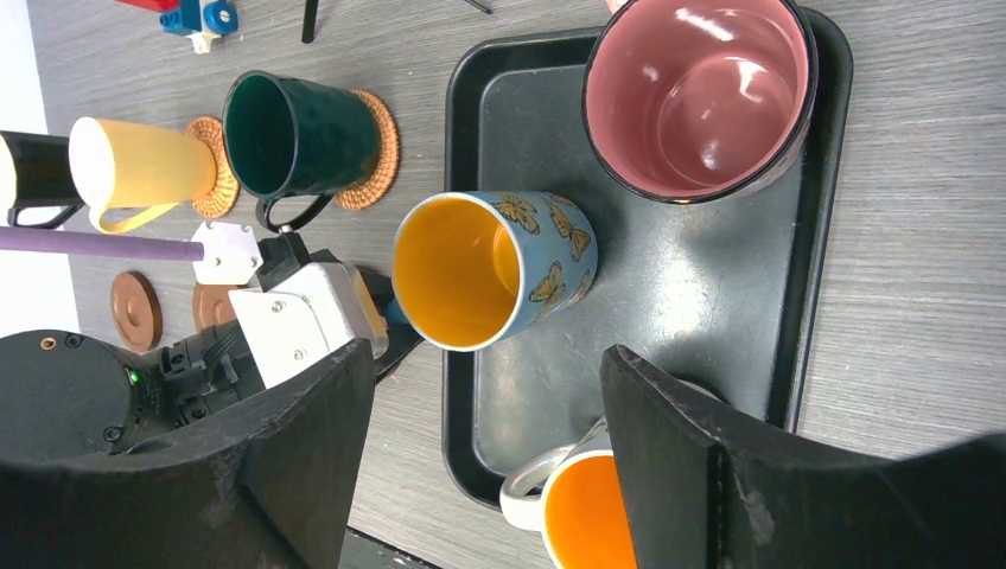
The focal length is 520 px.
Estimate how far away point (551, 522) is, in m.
0.262
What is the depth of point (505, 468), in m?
0.418
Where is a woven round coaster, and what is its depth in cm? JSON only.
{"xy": [204, 129], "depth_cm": 54.1}
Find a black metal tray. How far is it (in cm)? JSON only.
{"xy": [704, 293], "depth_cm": 31.8}
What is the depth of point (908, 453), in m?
0.277
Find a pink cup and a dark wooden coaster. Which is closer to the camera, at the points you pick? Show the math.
Pink cup: at (700, 83), depth: about 29.4 cm
Dark wooden coaster: at (134, 299), depth: about 67.2 cm
Comparison: 29.4 < 67.2
Closer: pink cup
